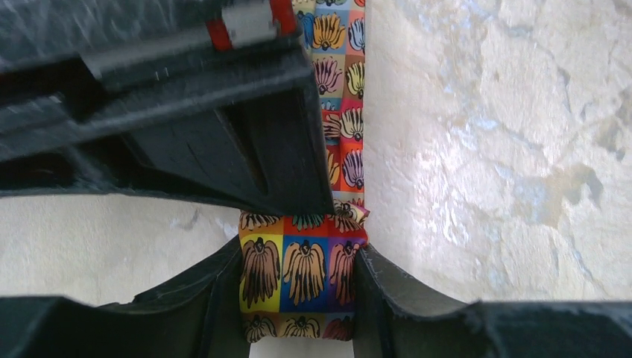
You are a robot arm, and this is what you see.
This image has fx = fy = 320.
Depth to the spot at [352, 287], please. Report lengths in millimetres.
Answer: about 80 millimetres
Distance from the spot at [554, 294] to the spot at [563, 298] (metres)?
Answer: about 0.005 metres
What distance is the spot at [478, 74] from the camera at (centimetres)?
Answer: about 16.9 centimetres
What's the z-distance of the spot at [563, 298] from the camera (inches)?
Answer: about 6.2 inches
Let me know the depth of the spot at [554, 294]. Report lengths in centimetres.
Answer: about 15.7 centimetres
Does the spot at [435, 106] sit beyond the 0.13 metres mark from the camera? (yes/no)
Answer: yes
